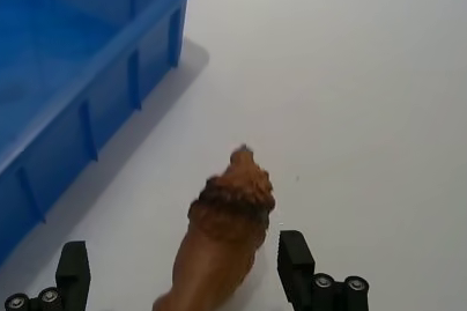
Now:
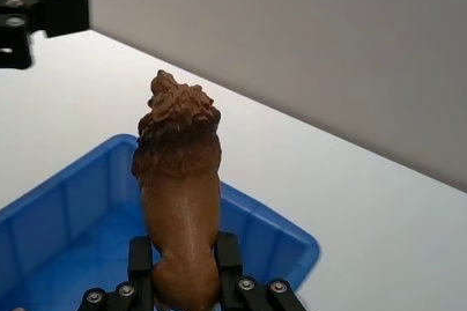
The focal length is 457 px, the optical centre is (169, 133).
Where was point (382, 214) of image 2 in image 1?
out of view
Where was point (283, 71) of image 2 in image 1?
out of view
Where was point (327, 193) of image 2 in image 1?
out of view
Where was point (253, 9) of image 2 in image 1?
out of view
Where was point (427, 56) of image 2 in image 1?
out of view
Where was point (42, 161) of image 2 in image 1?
out of view
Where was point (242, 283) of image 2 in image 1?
on the gripper
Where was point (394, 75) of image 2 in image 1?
out of view
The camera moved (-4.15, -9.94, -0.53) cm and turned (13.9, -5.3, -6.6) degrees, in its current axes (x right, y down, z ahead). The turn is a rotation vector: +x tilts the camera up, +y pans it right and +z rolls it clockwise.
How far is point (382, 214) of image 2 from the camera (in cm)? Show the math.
Same point in image 1: out of view, so can't triangulate
Depth by eye ≈ 41.3 cm
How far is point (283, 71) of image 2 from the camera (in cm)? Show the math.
Same point in image 1: out of view, so can't triangulate
Depth by eye ≈ 51.2 cm
